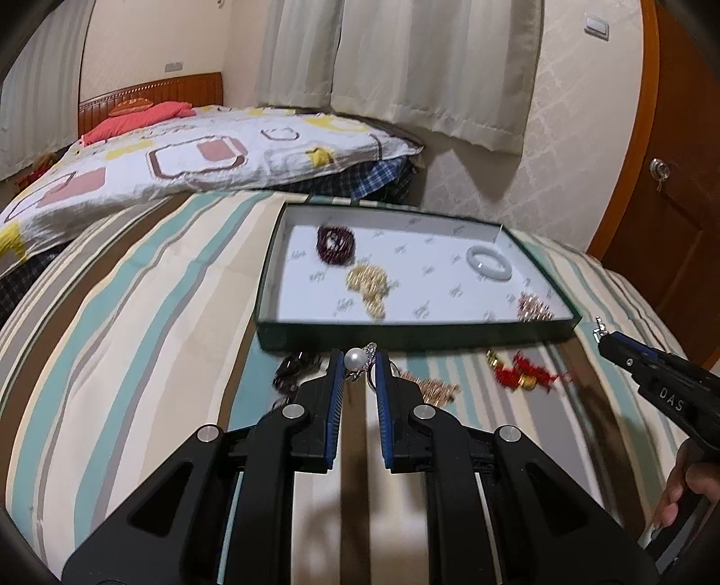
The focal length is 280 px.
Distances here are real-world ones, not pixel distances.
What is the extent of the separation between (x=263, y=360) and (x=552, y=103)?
0.998m

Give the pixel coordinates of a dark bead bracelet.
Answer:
[335, 243]

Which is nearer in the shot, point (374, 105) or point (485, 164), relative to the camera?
point (485, 164)

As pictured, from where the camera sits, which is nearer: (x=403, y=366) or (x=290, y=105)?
(x=403, y=366)

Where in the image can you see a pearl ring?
(356, 360)

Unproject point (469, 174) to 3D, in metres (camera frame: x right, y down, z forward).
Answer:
(0.394, -0.420, 0.885)

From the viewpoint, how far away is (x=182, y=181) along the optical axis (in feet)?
1.510

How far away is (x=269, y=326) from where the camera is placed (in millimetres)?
183

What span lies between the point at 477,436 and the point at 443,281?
247 mm

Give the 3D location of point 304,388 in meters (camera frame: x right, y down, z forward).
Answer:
(-0.020, 0.035, 0.093)

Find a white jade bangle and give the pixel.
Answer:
(488,263)

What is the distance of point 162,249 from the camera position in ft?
0.909

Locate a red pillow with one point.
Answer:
(135, 119)

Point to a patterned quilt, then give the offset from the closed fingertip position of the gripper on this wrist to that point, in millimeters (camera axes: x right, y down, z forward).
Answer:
[171, 158], offset (-457, -356, 369)

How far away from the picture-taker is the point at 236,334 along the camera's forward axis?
8.19 inches

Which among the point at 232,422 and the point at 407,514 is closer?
the point at 407,514

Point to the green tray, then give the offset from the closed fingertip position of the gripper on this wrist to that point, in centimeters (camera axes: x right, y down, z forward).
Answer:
[405,338], offset (3.5, 0.1, 7.6)

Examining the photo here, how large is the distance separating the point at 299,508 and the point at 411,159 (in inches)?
42.60

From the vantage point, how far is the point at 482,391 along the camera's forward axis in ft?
0.646

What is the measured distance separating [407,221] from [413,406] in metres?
0.321

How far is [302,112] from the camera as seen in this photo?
1177mm

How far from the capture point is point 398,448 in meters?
0.067

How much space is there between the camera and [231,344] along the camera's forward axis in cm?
19.9
